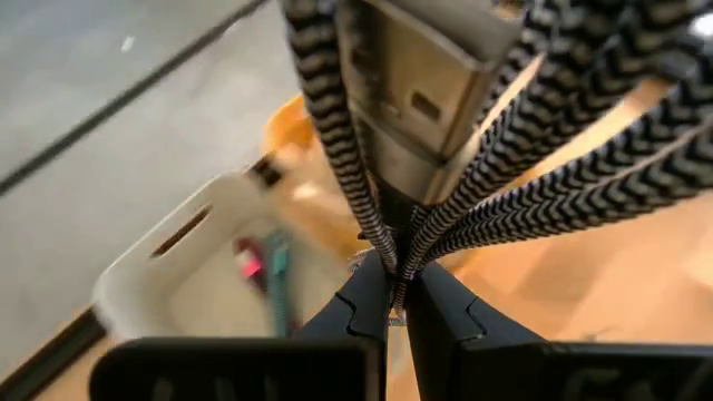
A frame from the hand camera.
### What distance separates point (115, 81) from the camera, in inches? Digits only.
61.4

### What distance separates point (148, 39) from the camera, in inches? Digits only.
65.8

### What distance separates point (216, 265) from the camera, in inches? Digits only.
13.2

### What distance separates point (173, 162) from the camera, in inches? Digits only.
53.4

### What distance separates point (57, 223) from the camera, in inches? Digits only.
49.8

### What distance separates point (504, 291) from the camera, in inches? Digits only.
12.6

